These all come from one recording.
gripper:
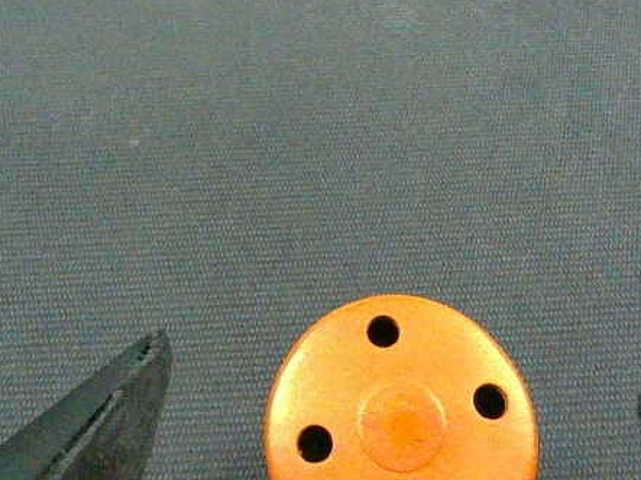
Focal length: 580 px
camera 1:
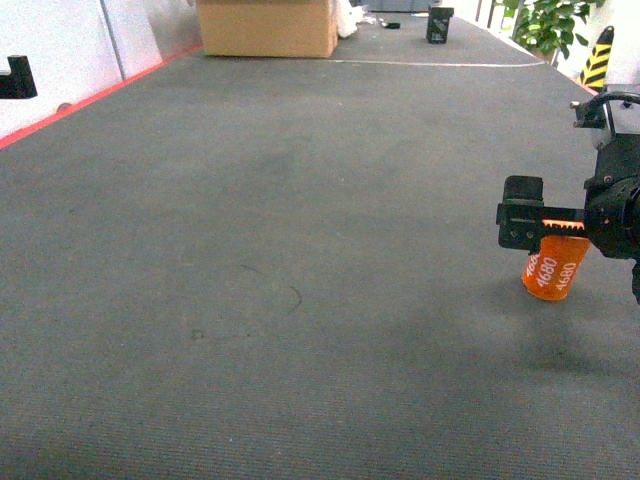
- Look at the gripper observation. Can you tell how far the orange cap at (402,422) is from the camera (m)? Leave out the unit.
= 0.089
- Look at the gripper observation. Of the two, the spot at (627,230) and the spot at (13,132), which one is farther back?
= spot at (13,132)
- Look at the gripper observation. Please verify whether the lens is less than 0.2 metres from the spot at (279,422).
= yep
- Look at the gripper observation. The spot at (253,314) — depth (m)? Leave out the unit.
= 0.178
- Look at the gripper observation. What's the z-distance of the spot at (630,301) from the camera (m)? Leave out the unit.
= 0.175
